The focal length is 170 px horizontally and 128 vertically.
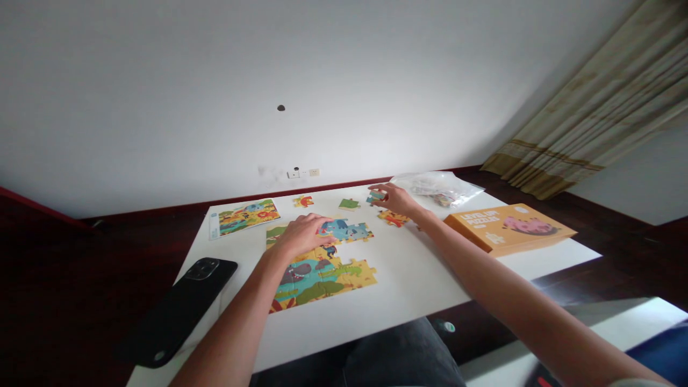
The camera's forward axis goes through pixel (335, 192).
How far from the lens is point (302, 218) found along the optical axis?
414mm

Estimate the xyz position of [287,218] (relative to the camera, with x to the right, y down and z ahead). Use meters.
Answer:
(-0.137, 0.098, 0.475)

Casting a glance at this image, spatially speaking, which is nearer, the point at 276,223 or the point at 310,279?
the point at 310,279

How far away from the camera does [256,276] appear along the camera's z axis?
0.898 feet

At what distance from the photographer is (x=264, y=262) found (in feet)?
0.946

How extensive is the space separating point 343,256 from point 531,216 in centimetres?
48.1

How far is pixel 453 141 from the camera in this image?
1.654 meters

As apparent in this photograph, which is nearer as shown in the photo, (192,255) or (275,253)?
(275,253)

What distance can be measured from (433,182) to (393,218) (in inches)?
9.95

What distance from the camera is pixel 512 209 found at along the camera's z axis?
0.430 metres

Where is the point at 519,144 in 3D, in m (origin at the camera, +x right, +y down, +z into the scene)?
(1.840, -0.631, 1.652)

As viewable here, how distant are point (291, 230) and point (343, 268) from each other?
15.1 centimetres

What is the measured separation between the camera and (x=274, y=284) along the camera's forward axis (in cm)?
27.2

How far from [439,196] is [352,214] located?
0.992 feet

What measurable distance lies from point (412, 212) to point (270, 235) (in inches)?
14.23

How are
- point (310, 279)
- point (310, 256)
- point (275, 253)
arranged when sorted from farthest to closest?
point (310, 256) → point (310, 279) → point (275, 253)

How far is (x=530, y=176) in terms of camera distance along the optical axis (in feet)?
5.181

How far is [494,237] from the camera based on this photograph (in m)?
0.353

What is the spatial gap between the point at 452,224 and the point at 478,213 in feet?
0.273

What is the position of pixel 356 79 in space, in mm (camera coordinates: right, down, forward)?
(153, -1054, 1176)

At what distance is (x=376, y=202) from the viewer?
48.7 cm

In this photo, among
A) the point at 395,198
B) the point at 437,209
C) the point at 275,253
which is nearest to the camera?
the point at 275,253
